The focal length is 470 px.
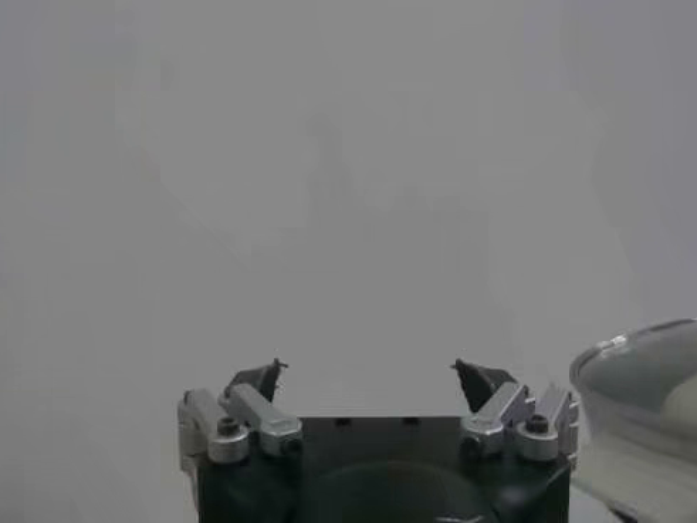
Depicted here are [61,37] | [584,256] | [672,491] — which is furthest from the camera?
[584,256]

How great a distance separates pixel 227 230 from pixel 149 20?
253 millimetres

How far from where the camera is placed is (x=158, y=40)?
528mm

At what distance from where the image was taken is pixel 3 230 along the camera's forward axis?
20.74 inches

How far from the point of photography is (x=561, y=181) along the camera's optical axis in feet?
1.95

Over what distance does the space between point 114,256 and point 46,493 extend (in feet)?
0.98

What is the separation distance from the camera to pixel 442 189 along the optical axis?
0.57 meters

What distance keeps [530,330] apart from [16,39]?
691 mm

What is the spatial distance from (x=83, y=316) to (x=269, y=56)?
14.71 inches

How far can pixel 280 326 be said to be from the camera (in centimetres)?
56.4

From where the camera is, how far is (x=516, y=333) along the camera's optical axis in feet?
1.94

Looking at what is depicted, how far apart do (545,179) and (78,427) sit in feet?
2.12

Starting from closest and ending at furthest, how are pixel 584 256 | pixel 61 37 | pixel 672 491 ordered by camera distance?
pixel 672 491 → pixel 61 37 → pixel 584 256

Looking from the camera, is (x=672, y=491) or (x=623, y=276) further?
(x=623, y=276)

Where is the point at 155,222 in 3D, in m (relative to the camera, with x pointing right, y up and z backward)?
(-0.226, 0.045, -0.543)

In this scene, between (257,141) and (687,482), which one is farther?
(257,141)

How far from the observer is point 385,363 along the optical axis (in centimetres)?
57.9

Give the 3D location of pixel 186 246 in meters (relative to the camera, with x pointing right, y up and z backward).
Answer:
(-0.190, 0.017, -0.548)

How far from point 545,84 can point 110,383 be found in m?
0.65

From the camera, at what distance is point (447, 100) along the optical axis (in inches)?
22.46

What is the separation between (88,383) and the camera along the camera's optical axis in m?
0.55

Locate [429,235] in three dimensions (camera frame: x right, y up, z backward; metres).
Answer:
(0.099, 0.032, -0.576)

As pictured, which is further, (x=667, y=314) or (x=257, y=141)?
(x=667, y=314)
